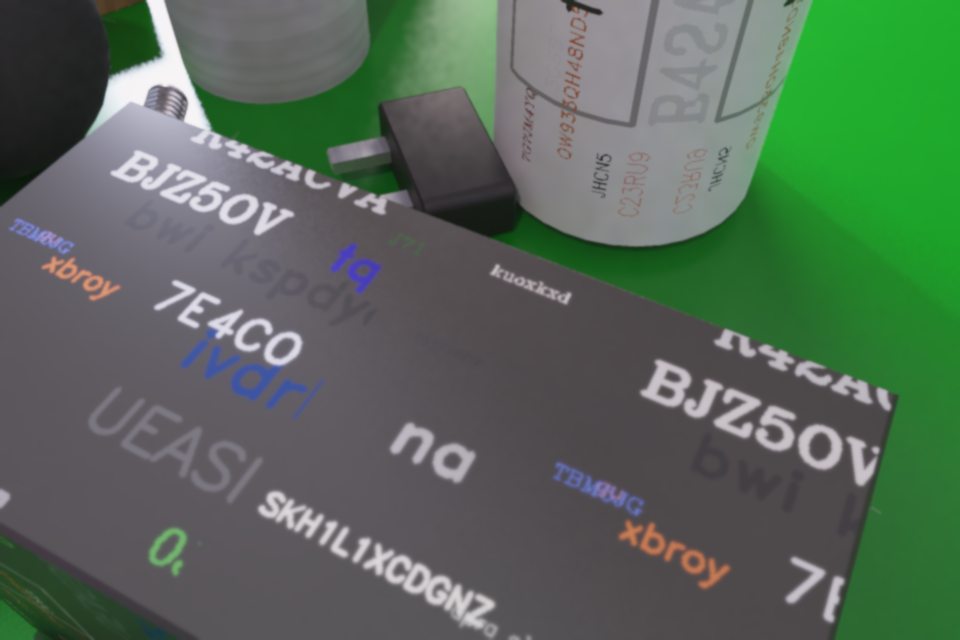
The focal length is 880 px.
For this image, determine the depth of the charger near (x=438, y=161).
About 22.3 cm.
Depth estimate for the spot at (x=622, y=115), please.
About 19.0 cm.
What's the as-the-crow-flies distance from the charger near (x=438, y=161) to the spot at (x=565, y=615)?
About 15.3 cm.
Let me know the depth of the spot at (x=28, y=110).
About 20.9 cm.
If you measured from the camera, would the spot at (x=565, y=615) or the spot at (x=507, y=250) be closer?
The spot at (x=565, y=615).
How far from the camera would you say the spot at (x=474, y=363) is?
About 10.7 cm.
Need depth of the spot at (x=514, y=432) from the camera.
About 10.1 cm.
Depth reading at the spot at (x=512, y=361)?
About 10.7 cm.
